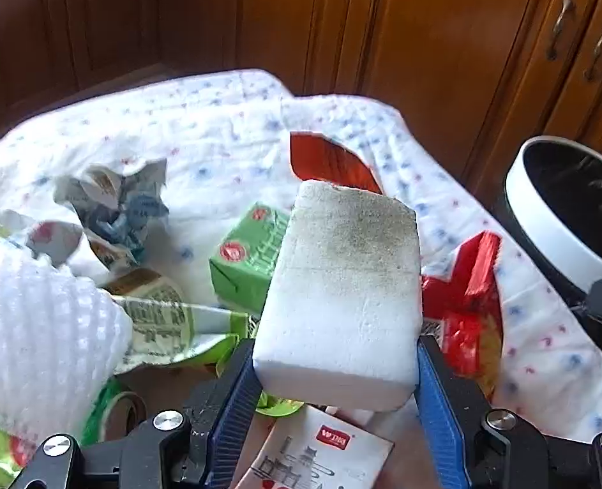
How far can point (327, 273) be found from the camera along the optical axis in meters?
0.125

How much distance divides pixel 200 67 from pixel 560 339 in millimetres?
1307

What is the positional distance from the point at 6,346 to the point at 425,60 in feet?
2.412

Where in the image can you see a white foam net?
(27, 332)

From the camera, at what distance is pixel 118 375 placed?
14.6cm

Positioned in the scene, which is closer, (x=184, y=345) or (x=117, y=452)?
(x=117, y=452)

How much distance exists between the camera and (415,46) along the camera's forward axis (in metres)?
0.643

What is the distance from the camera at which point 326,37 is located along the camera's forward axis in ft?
2.574

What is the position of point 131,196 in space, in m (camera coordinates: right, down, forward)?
(-0.092, -0.025, 0.198)

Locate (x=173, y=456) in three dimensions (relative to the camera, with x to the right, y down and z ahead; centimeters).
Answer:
(-2.6, 4.2, 6.8)

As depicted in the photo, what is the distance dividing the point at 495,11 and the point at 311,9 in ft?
1.385

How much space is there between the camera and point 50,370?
10.0 cm

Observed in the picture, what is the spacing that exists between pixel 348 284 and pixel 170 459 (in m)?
0.076

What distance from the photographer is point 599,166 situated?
0.326m

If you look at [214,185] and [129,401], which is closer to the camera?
[129,401]

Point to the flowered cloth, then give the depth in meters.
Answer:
(544, 370), 0.188 meters

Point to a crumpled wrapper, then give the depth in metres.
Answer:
(117, 204), 0.194 metres

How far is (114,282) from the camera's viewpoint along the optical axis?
19.7 centimetres

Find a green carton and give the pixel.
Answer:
[251, 255]

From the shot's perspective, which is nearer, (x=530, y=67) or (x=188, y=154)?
(x=188, y=154)

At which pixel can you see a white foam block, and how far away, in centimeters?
(346, 287), 12.2 centimeters

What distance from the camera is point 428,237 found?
25.2 centimetres

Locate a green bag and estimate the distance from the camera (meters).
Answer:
(180, 332), 0.165 meters
